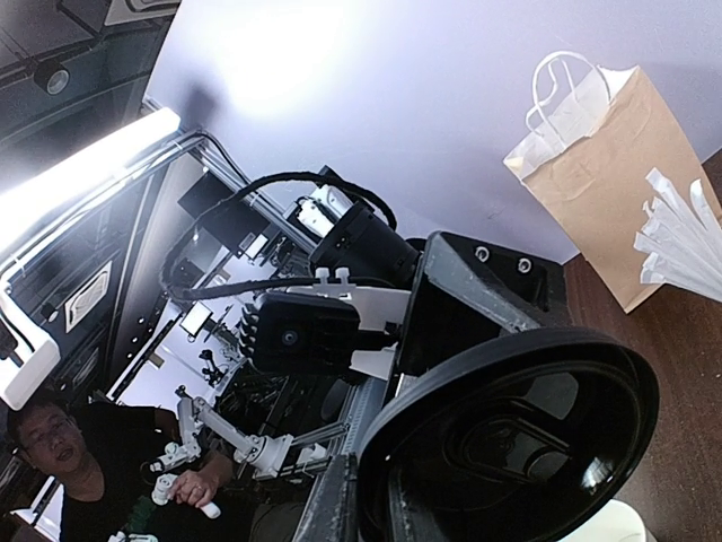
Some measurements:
depth excess of the surface at 122,271 over the surface at 605,153 - 129.0 inches
estimated 3D distance, the surface at 393,386 to the surface at 231,451 - 42.7 inches
real distance the surface at 605,153 to the surface at 405,356 - 13.8 inches
farther from camera (the surface at 231,451 vs the surface at 65,63) - the surface at 65,63
depth to the surface at 393,386 - 7.6 inches
the surface at 405,356 z distance from camera - 7.1 inches
the surface at 218,315 camera range - 140.1 inches
